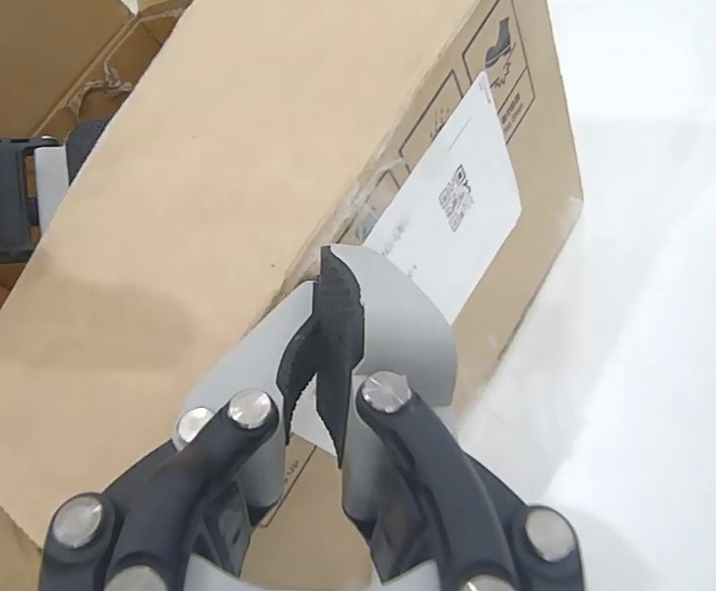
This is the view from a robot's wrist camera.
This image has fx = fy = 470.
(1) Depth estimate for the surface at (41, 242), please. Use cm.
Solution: The range from the camera to the surface at (41, 242) is 16.7 cm.
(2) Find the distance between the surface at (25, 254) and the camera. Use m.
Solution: The distance between the lens and the surface at (25, 254) is 0.174 m.
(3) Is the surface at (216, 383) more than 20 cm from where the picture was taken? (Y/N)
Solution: N
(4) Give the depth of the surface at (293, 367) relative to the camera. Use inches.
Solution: The surface at (293, 367) appears at a camera distance of 3.9 in.
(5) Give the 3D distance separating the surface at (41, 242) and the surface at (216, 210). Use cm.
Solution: The 3D distance between the surface at (41, 242) and the surface at (216, 210) comes to 7.8 cm.
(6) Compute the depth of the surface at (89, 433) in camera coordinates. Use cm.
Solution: Seen from the camera, the surface at (89, 433) lies at a depth of 13.3 cm.
